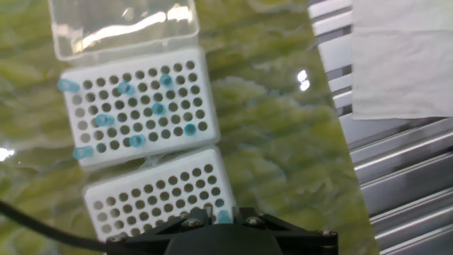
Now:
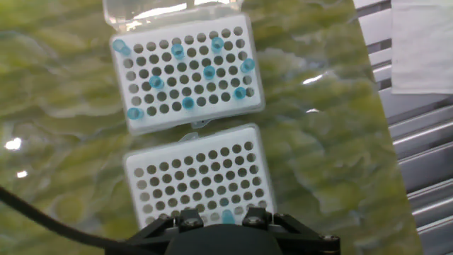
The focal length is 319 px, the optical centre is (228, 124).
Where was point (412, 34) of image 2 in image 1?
[372, 59]
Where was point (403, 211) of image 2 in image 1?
[366, 235]
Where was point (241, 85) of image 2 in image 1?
[194, 119]
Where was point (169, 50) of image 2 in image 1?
[118, 86]
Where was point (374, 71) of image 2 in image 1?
[334, 98]
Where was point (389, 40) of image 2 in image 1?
[349, 65]
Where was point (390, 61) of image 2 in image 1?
[350, 88]
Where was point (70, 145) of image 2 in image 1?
[27, 178]
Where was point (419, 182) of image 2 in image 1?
[382, 206]
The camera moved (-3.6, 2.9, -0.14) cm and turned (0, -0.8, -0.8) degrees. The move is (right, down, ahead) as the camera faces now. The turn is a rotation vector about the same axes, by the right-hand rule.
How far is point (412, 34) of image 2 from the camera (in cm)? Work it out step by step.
In image 1: (372, 59)
Lens distortion: small
With the camera's turn undone = (372, 59) rotated by (0, 0.8, 0.8) degrees = (378, 61)
Parallax in x = 378 - 412 = -34 px
Pixels from centre = 378 - 228 = 150 px
Depth = (focal length * move right - pixels from centre * move ahead) / parallax = (319 * (-3.6) - 150 * (-0.14)) / (-34) = (-1148.4 - (-21)) / (-34) = -1127.4 / (-34) = 33.2 cm
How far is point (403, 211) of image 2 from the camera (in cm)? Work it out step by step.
In image 1: (366, 235)
Lens distortion: small
With the camera's turn undone = (366, 235) rotated by (0, 0.8, 0.8) degrees = (370, 238)
Parallax in x = 370 - 403 = -33 px
Pixels from centre = 370 - 228 = 142 px
Depth = (focal length * move right - pixels from centre * move ahead) / parallax = (319 * (-3.6) - 142 * (-0.14)) / (-33) = (-1148.4 - (-19.88)) / (-33) = -1128.52 / (-33) = 34.2 cm
